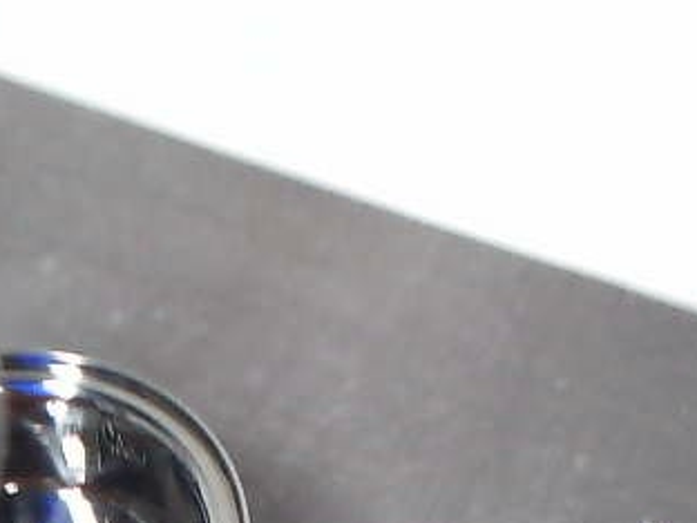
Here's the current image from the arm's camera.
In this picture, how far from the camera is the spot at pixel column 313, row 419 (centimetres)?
Roughly 69.2 cm.
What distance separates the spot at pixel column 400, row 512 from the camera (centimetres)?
The depth is 63.9 cm.
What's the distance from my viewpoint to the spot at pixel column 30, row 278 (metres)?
Depth: 0.762 m.
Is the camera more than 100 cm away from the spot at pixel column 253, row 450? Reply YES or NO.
NO
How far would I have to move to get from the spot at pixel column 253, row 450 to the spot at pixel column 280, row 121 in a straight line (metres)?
That's roughly 0.318 m.
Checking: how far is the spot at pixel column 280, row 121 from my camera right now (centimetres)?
86.7 cm, roughly.
